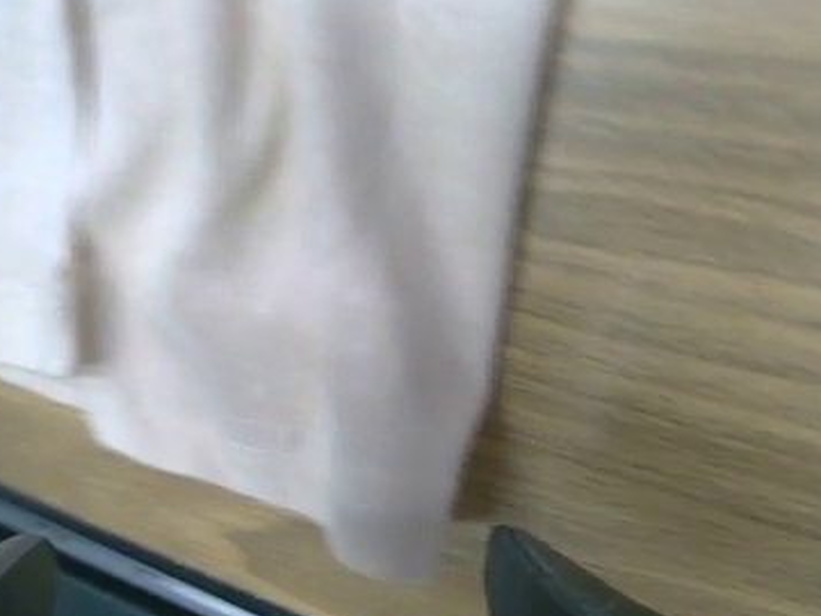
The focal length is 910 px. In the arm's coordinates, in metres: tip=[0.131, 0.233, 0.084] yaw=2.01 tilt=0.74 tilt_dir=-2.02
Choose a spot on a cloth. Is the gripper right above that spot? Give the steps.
Cloth: at (165, 156)
Where the gripper would land: (403, 455)
Offset right in the image ≈ -0.059 m
Offset up in the image ≈ 0.062 m
Image right, in the arm's axes = (cos(yaw), sin(yaw)) = (cos(2.01), sin(2.01)) = (-0.425, 0.905)
Image up, in the arm's axes = (-sin(yaw), cos(yaw)) = (-0.905, -0.425)
Move = offset right × image right + offset up × image up = -0.059 × (-0.425, 0.905) + 0.062 × (-0.905, -0.425) = (-0.031, -0.080) m
New position = tip + move = (0.131, 0.233) + (-0.031, -0.080) = (0.100, 0.153) m
Distance to move = √((-0.031)² + (-0.080)²) = 0.086 m
Lined up (within 0.02 m)? 0.086 ≥ 0.02, so no
